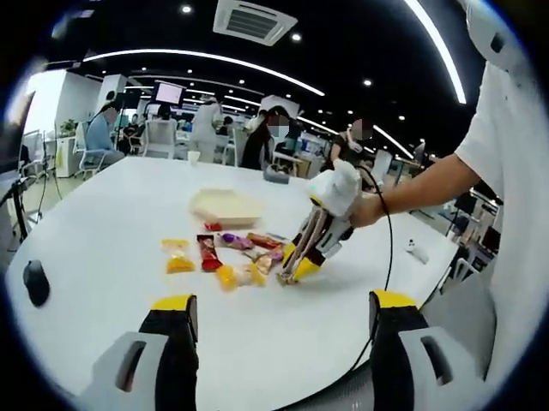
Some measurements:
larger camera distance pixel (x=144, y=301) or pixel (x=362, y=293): pixel (x=362, y=293)
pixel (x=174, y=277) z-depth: 239 millimeters
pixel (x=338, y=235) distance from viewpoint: 275 millimeters
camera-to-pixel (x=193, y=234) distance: 363 millimeters
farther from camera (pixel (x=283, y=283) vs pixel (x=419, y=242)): pixel (x=419, y=242)
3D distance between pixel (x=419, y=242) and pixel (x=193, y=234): 1018 millimeters
